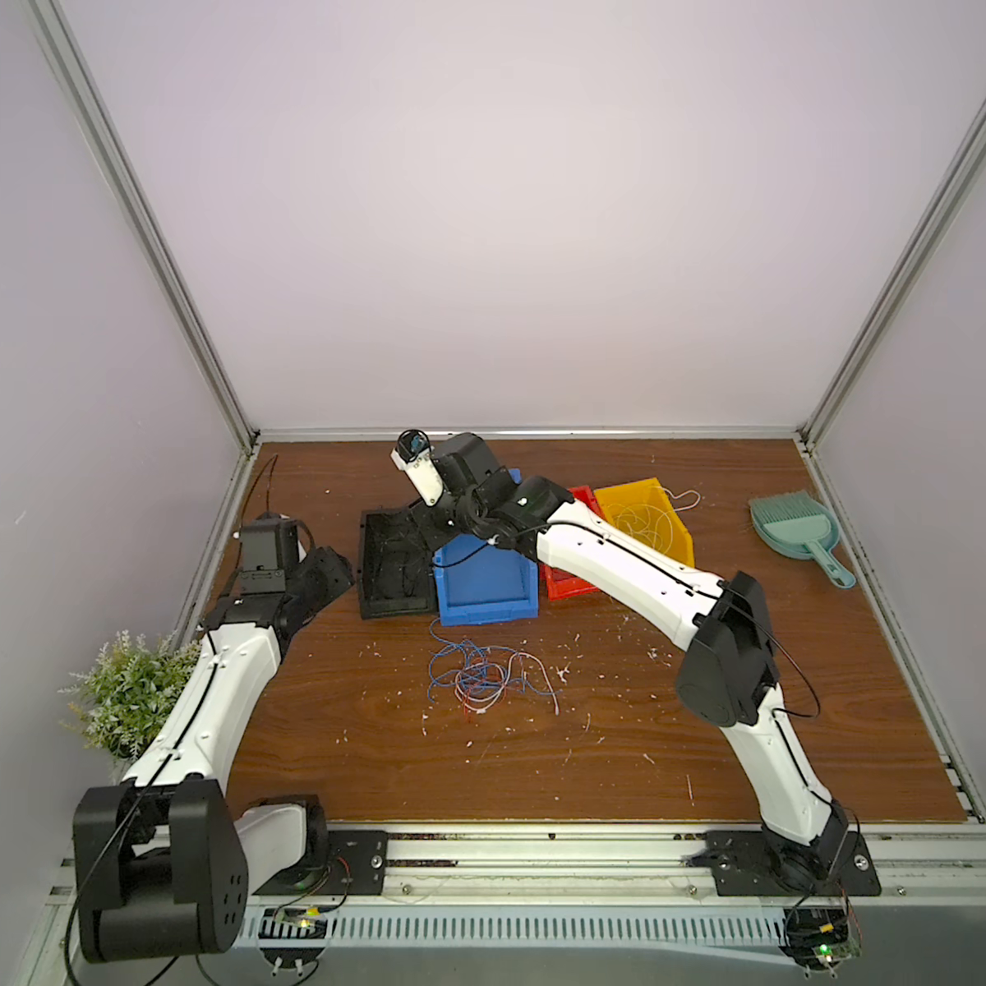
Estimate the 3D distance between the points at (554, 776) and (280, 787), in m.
0.384
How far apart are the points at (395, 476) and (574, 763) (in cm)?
46.9
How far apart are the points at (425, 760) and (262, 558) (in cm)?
38.8
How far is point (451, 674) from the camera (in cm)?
90.2
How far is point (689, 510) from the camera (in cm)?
100.1
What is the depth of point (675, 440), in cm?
124.4
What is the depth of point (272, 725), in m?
0.873
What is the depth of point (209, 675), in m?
0.521
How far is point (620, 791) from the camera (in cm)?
80.6
